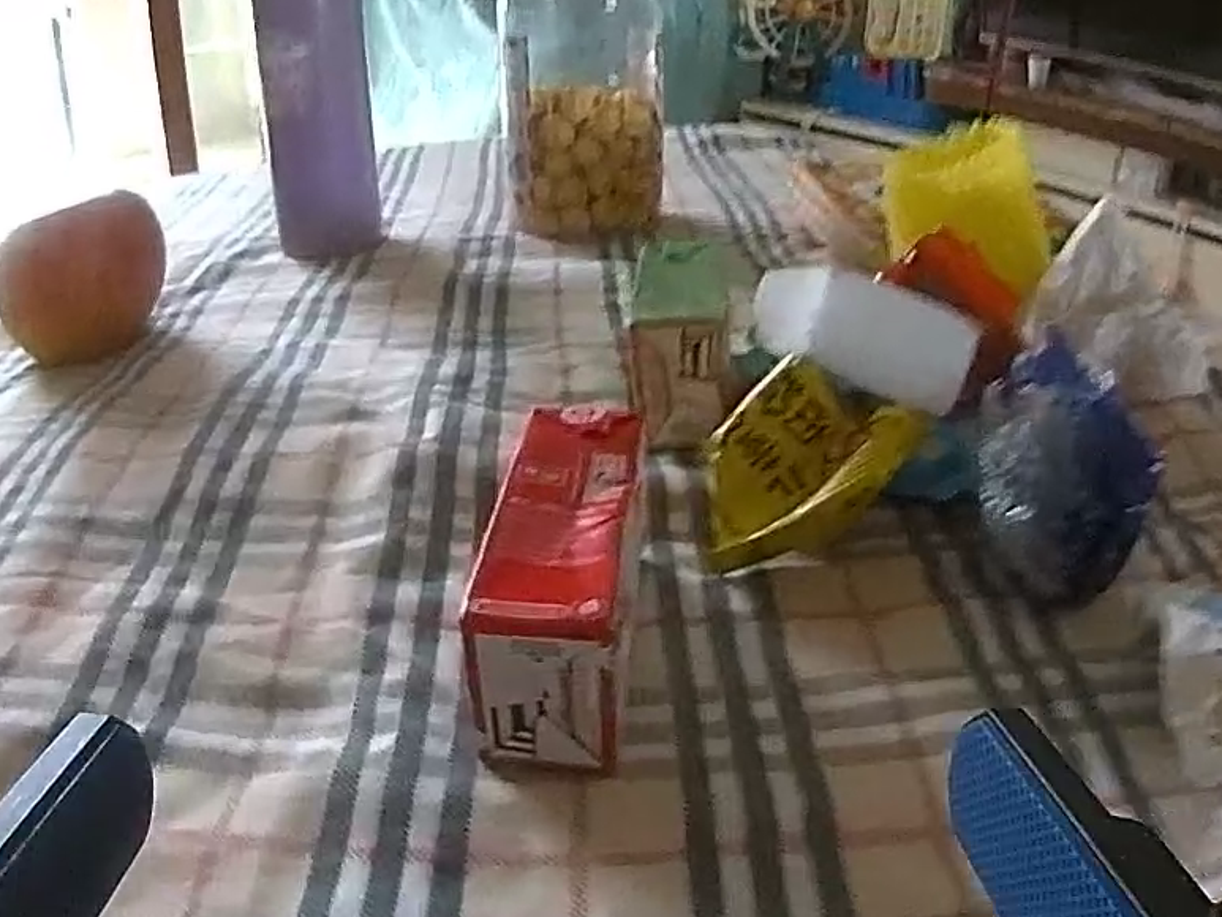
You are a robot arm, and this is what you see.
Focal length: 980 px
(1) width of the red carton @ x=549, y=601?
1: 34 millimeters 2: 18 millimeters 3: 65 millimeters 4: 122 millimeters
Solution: 1
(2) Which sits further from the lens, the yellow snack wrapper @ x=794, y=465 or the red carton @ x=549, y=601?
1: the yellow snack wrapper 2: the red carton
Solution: 1
